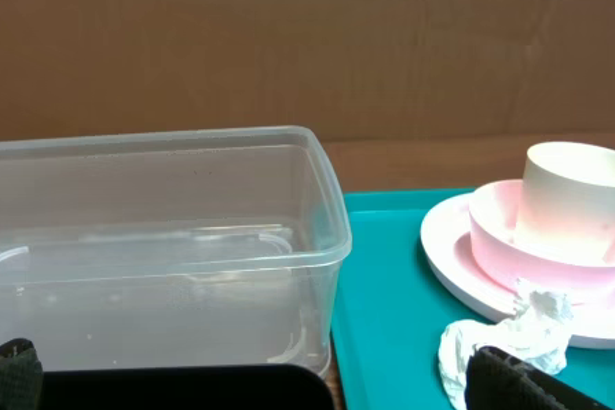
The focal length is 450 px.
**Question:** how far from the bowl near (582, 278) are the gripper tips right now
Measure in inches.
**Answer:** Around 11.7 inches to the bowl near (582, 278).

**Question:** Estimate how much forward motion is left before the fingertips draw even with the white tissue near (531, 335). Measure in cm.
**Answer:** About 13.4 centimeters along the axis.

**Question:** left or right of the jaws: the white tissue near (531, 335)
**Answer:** Right, no doubt.

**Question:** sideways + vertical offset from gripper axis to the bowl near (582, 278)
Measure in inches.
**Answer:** To line the gripper up with the bowl near (582, 278) in its own frame, it should move 8.6 inches right and 4.0 inches down.

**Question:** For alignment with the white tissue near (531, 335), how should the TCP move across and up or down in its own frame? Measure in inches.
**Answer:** Move the gripper 6.5 inches right and 4.5 inches down.

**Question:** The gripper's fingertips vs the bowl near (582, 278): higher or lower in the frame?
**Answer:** The gripper's fingertips are lower in the frame.

